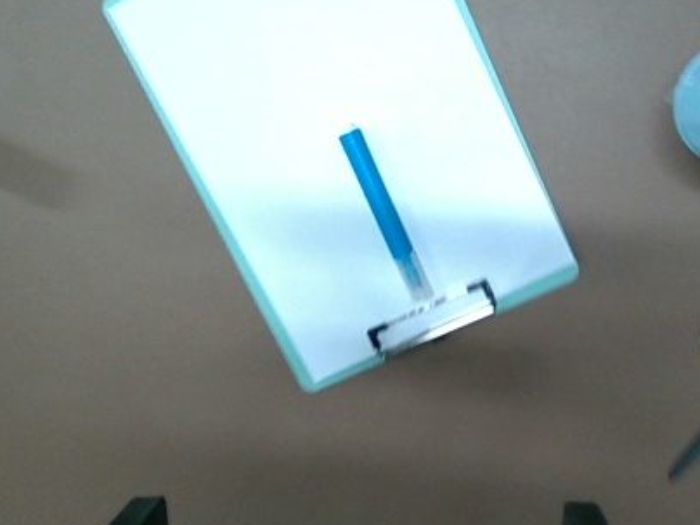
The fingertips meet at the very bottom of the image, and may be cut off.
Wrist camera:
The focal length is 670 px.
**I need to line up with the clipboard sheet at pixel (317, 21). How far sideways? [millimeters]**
52 mm to the left

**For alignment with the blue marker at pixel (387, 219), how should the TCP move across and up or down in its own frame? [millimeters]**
6 mm to the left, 63 mm up

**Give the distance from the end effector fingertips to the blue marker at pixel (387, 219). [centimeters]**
31.1 cm

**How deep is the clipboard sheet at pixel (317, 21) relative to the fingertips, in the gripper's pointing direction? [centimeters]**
31.0 cm

